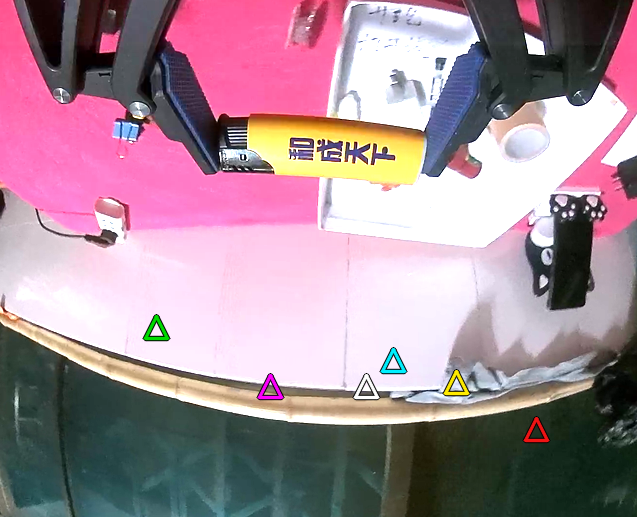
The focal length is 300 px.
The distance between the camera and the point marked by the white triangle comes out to 38.5 centimeters.
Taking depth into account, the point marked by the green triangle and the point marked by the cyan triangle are 38.7 centimeters apart.
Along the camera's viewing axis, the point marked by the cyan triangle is 39.0 centimeters out.
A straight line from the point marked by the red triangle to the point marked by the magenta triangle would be 58.2 centimeters long.
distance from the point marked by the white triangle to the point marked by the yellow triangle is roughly 12.4 centimeters
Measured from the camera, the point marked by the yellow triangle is 35.1 centimeters away.
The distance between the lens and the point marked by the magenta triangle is 43.8 centimeters.
